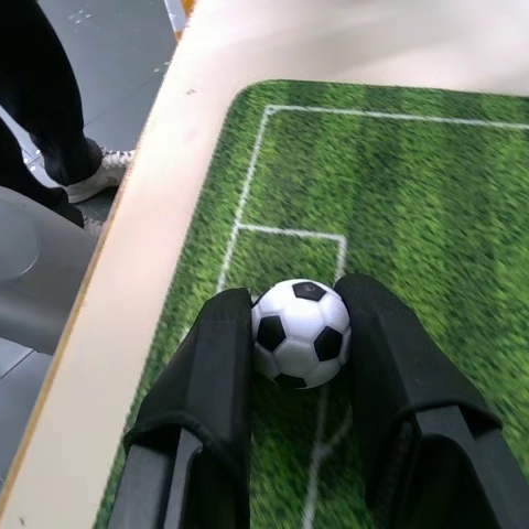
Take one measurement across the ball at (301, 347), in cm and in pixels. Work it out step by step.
Real size ≈ 2.1 cm
Endpoints: (301, 279), (301, 388)
Size in pixels = 388 - 279 = 109 px
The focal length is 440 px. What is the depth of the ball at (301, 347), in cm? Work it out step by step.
Distance from the camera = focal length × real size / size in pixels = 440 × 2.1 / 109 = 8.5 cm
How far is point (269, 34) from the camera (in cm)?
16.1
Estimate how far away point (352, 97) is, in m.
0.136
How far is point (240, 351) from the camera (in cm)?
7.0
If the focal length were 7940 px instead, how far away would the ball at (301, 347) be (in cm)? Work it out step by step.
Distance from the camera = focal length × real size / size in pixels = 7940 × 2.1 / 109 = 153.0 cm
